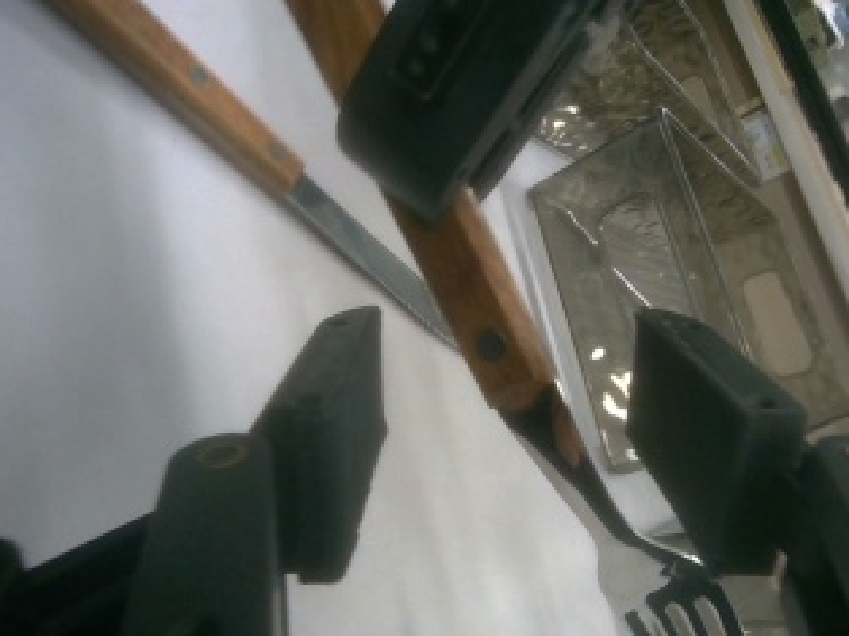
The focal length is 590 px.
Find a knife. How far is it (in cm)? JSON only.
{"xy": [160, 63], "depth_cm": 14.6}
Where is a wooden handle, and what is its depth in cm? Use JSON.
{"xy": [109, 17], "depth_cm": 13.9}
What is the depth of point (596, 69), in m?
0.294
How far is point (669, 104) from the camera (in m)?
0.332
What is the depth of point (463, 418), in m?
0.207
